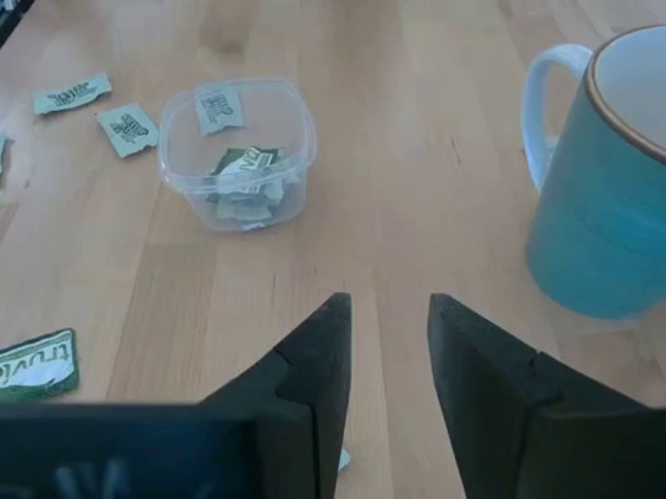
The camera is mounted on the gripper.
Let me know the depth of point (566, 93). Answer in inches. Roughly is fine. Format: JSON
Answer: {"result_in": 14}
What's the range from the camera to point (231, 69)? Answer in inches. Roughly is fine. Format: JSON
Answer: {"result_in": 15}
how much behind point (129, 326) is point (396, 39)
Answer in inches. Roughly is fine. Format: JSON
Answer: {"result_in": 6}
Which object lies further away from the lens, point (179, 276) or point (60, 67)? Format: JSON
Answer: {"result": "point (60, 67)"}
